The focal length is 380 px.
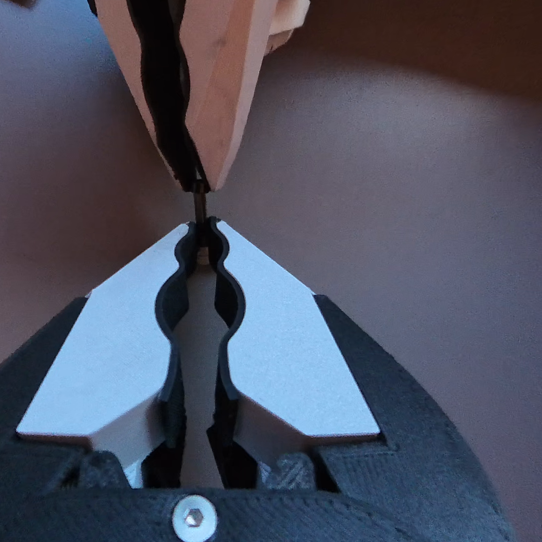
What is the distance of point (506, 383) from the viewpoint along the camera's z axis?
18.9 cm

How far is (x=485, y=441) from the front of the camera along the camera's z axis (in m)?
0.18

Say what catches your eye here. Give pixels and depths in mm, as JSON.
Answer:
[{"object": "brown table", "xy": [437, 198], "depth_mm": 187}, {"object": "small thin black pin", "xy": [200, 205], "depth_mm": 137}]

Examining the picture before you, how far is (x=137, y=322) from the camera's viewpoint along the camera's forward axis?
83 mm

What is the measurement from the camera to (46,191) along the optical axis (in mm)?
137

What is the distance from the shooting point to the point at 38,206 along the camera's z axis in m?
0.14

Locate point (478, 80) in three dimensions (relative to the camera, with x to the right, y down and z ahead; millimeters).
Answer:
(95, -92, 198)

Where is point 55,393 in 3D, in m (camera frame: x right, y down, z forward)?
(-0.041, 0.023, 0.066)

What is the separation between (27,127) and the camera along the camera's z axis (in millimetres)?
137

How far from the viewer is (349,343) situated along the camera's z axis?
8.7 centimetres

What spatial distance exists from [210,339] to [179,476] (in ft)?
0.18

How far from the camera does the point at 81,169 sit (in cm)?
14.2
